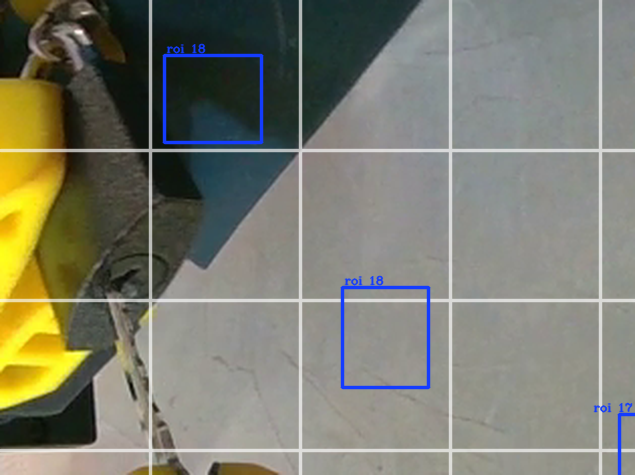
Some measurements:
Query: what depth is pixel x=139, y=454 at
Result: 30.9 centimeters.
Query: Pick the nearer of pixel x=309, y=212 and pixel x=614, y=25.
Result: Pixel x=614, y=25.
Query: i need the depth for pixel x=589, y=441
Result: 16.0 centimeters.
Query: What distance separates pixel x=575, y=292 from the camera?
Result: 17.0 centimeters.
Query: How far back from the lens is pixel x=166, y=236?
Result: 10.0 centimeters.
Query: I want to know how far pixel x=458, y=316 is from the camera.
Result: 19.4 centimeters.
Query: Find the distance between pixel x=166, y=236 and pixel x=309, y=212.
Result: 15.5 centimeters.
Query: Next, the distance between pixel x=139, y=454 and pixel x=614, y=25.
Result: 22.7 centimeters.
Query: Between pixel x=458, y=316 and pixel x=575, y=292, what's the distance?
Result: 3.1 centimeters.
